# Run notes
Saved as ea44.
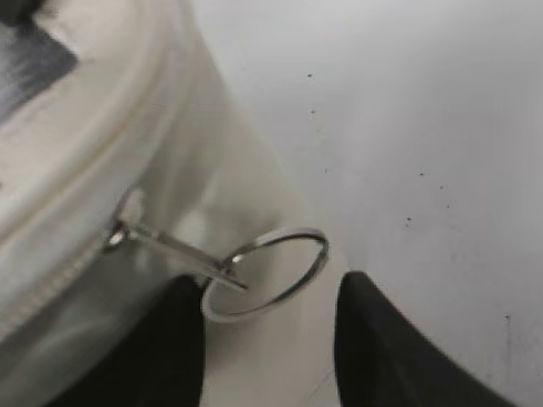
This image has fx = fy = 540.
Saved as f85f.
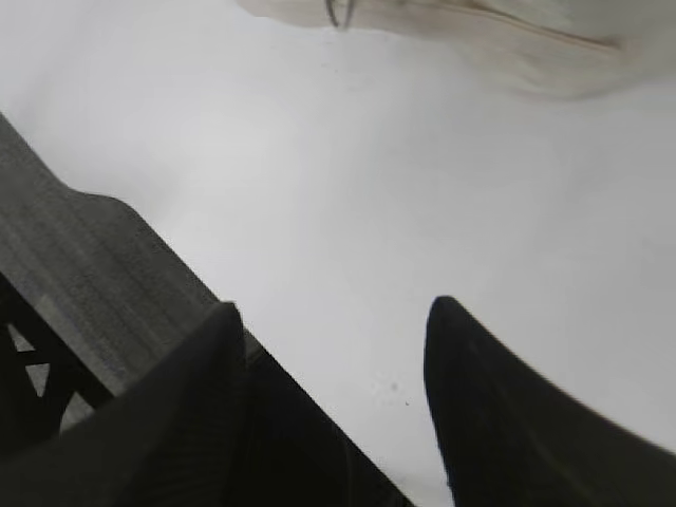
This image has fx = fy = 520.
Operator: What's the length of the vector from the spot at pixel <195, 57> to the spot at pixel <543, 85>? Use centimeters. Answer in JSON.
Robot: {"answer_cm": 20}
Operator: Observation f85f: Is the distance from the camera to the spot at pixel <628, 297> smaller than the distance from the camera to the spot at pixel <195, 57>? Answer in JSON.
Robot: {"answer": true}
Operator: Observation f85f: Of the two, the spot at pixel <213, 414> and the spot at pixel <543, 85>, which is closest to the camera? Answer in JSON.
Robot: {"answer": "spot at pixel <213, 414>"}
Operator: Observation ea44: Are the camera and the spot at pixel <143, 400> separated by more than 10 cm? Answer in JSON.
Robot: {"answer": false}
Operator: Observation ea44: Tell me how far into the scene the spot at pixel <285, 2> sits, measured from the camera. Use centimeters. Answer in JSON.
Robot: {"answer_cm": 23}
